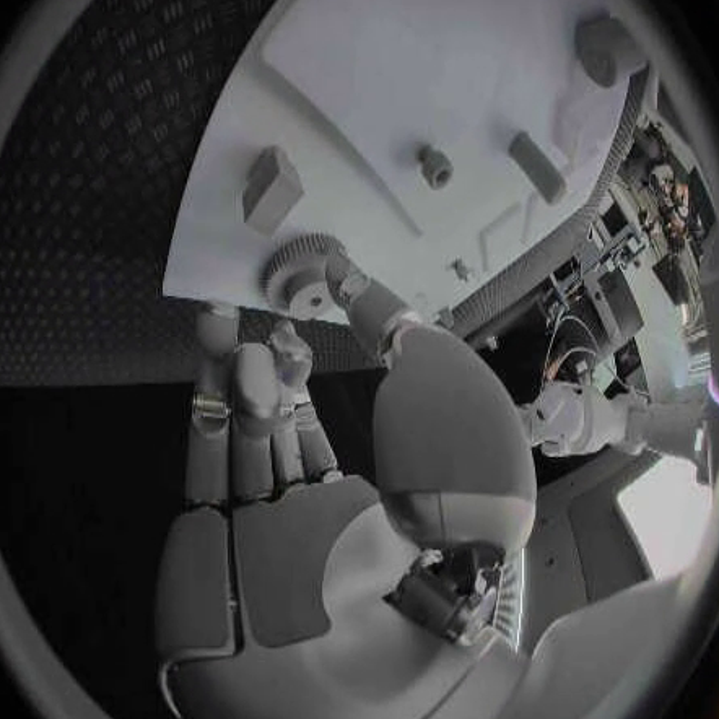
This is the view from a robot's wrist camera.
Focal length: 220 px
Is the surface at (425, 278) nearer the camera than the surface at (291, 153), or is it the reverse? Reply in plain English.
From the camera's viewpoint, the closer of the surface at (425, 278) and the surface at (291, 153) is the surface at (291, 153).
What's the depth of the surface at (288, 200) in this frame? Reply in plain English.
The z-distance from the camera to the surface at (288, 200) is 2.6in.
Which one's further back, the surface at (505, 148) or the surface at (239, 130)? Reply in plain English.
In terms of distance to the camera, between the surface at (505, 148) and the surface at (239, 130) the larger belongs to the surface at (505, 148).
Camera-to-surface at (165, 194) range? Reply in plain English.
The estimated depth of the surface at (165, 194) from the camera is 2.3in.
